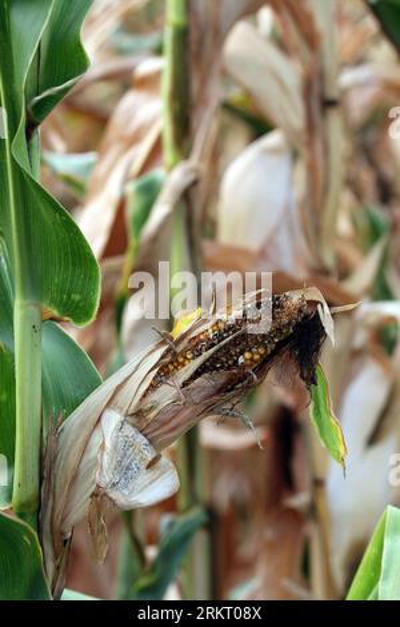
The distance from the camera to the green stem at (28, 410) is 1.049 m.
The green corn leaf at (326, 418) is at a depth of 1.076 m.
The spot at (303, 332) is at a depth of 1.073 m.
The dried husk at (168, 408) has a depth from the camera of 1.061 m.
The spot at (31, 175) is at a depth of 1.046 m.
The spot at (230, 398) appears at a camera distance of 1.075 m.
